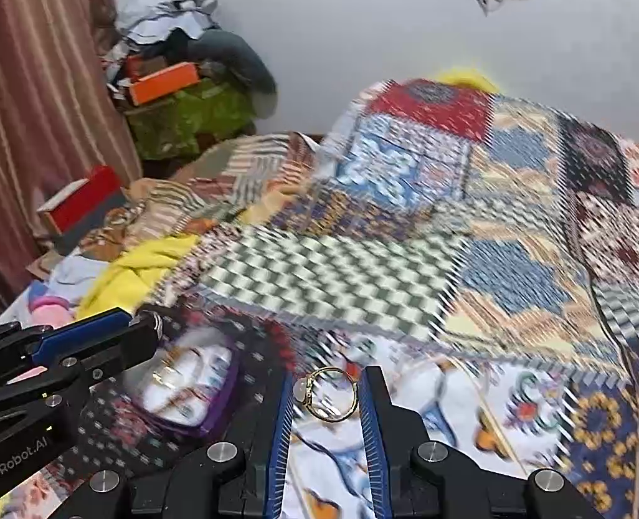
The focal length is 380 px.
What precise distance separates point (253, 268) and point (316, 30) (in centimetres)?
140.2

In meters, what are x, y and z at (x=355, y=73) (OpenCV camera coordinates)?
(0.149, -0.783, 1.480)

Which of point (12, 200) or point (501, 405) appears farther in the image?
point (12, 200)

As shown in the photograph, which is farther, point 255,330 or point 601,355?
point 255,330

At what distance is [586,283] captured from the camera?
39.0 centimetres

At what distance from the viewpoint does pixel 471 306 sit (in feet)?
1.020

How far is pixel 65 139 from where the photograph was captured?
1447 millimetres

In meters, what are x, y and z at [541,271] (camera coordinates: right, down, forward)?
(0.240, 0.009, 0.367)

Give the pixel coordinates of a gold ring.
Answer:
(331, 394)

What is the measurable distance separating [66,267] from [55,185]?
101.6 centimetres

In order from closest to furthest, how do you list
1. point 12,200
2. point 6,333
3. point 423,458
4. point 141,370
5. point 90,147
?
1. point 423,458
2. point 6,333
3. point 141,370
4. point 12,200
5. point 90,147

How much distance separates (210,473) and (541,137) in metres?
0.749

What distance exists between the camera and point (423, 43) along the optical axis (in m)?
1.269

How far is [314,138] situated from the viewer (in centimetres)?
105.1

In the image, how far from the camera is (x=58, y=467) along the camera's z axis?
275mm

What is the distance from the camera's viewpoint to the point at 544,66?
1.095m

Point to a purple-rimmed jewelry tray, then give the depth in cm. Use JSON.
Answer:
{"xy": [189, 382], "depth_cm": 28.6}

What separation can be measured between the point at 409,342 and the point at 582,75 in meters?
1.366

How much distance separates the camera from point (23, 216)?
1.325m
